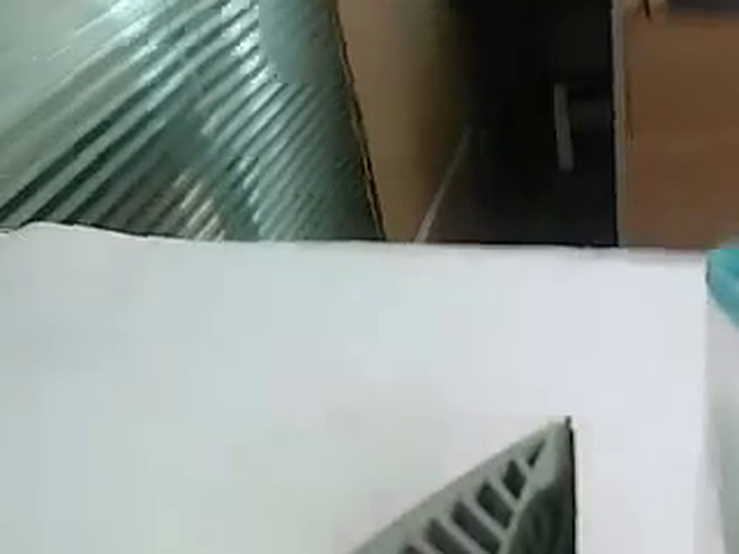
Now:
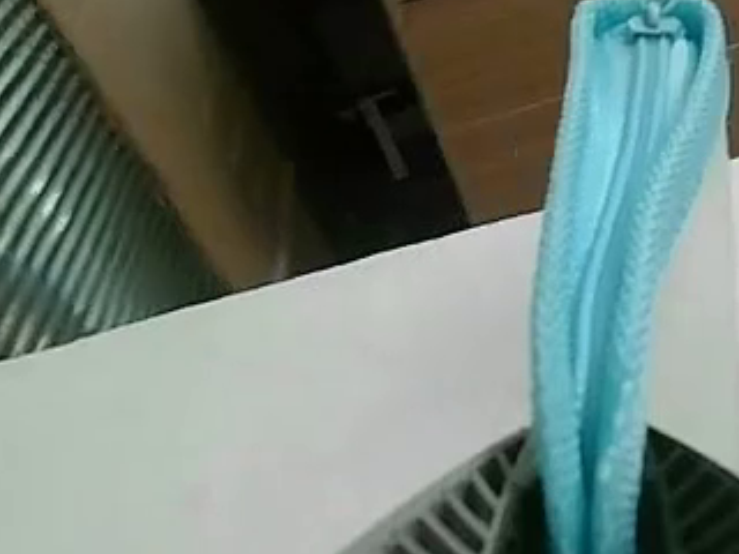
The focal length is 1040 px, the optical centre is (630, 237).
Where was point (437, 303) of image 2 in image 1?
[579, 330]
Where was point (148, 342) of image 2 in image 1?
[317, 271]
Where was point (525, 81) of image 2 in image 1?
[715, 125]
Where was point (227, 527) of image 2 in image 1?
[333, 470]
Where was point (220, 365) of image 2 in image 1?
[371, 316]
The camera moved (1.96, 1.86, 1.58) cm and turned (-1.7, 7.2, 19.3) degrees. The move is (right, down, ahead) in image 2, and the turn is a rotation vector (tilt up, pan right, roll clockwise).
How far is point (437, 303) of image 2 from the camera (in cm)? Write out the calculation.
Same point in image 1: (579, 330)
Lens distortion: small
With the camera's turn undone = (579, 330) rotated by (1.7, -7.2, -19.3) degrees = (478, 334)
Disparity in x = 478 - 437 = 41 px
Pixels from centre = 478 - 630 = -152 px
Depth = (focal length * move right - pixels from centre * move ahead) / disparity = (1040 * 1.96 - (-152) * 1.58) / 41 = (2038.4 - (-240.16)) / 41 = 2278.56 / 41 = 55.6 cm
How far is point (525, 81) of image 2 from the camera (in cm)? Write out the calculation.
Same point in image 1: (715, 125)
Lens distortion: small
With the camera's turn undone = (715, 125) rotated by (1.7, -7.2, -19.3) degrees = (539, 94)
Disparity in x = 539 - 525 = 14 px
Pixels from centre = 539 - 630 = -91 px
Depth = (focal length * move right - pixels from centre * move ahead) / disparity = (1040 * 1.96 - (-91) * 1.58) / 14 = (2038.4 - (-143.78)) / 14 = 2182.18 / 14 = 155.9 cm
